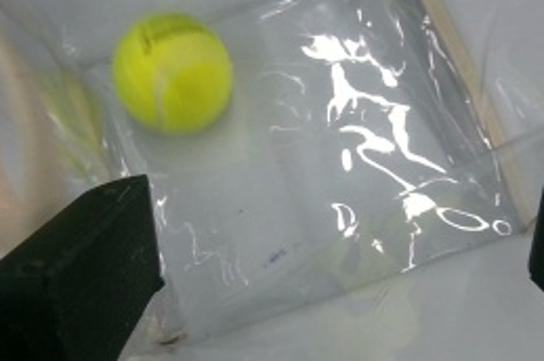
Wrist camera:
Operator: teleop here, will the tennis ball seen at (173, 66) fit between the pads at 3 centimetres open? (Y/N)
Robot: N
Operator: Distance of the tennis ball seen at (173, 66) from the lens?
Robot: Depth: 10.0 inches.
